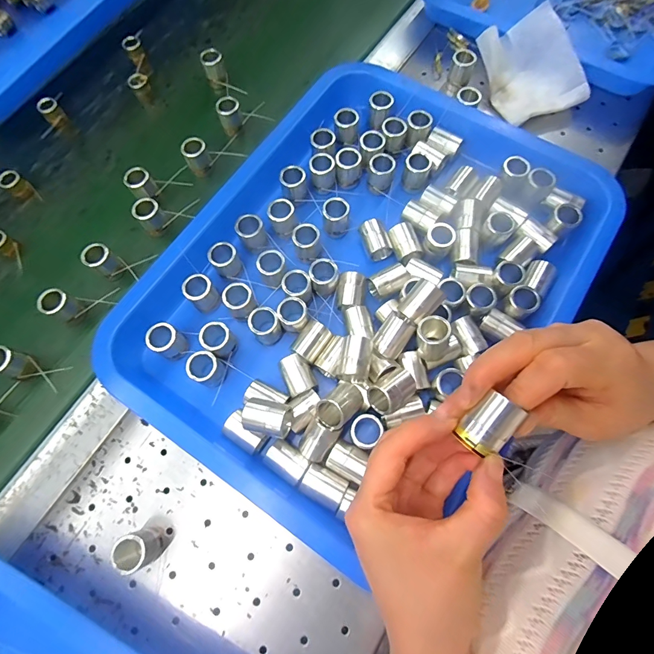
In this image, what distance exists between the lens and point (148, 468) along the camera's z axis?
0.956ft

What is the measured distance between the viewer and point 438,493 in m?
0.22

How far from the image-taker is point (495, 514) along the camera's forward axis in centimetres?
17.3

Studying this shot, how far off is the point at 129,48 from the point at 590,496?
593 millimetres

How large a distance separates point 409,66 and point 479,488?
44.0 centimetres

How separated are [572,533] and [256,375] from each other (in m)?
0.23

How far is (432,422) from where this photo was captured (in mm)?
202

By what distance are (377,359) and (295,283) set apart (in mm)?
97

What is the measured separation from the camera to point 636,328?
107.1 cm

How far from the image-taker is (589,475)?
22.6cm

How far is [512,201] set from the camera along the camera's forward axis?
340mm

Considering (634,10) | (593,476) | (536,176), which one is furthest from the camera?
(634,10)

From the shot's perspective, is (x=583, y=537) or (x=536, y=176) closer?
(x=583, y=537)

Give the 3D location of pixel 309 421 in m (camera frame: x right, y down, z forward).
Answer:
(-0.012, 0.069, 0.278)

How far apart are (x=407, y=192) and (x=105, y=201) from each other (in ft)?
0.99

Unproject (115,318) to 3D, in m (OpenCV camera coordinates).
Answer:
(-0.167, -0.006, 0.302)

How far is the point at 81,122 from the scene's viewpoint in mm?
424

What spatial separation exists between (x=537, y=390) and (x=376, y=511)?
10.0 cm

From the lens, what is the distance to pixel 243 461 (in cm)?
27.0

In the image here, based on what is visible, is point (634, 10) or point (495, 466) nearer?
point (495, 466)

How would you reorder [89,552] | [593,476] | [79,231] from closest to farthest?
[593,476], [89,552], [79,231]

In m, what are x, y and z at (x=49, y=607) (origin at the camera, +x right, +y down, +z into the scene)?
(-0.173, 0.175, 0.238)

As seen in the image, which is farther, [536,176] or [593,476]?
[536,176]
